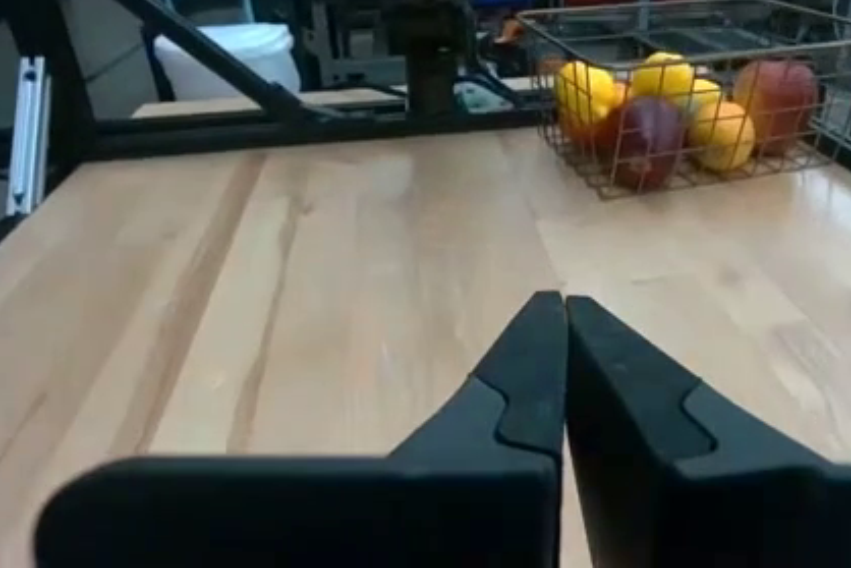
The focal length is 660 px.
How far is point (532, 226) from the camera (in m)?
0.522
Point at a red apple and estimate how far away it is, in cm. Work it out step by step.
Pixel: (640, 131)
Endpoints: (640, 98), (640, 190)
Apparent span = 190 - 98 = 92 px
Physical span ~ 8.0 cm
Depth = focal length * physical span / apparent span = 660 * 8.0 / 92 = 57.4 cm
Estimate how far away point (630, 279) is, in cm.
45.0
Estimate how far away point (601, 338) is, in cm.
8.6
